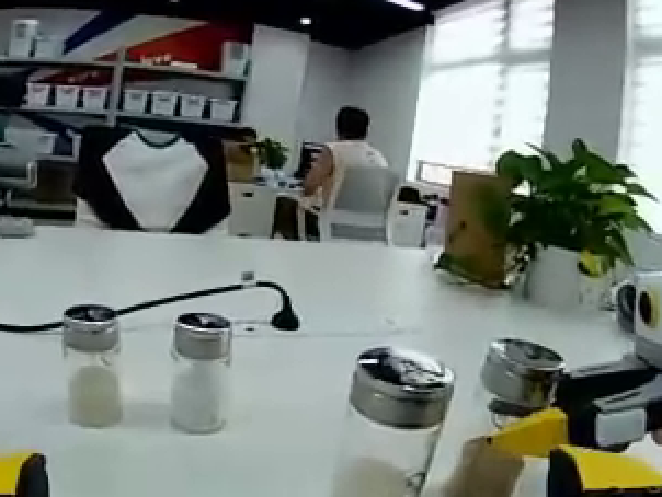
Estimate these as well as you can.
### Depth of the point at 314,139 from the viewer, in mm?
about 5207mm

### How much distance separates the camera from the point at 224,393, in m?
about 0.338m

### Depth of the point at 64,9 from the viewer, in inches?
about 160.3in

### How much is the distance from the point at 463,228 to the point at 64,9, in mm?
about 5227mm

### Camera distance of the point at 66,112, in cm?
about 410.5cm

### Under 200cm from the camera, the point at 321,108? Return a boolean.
false

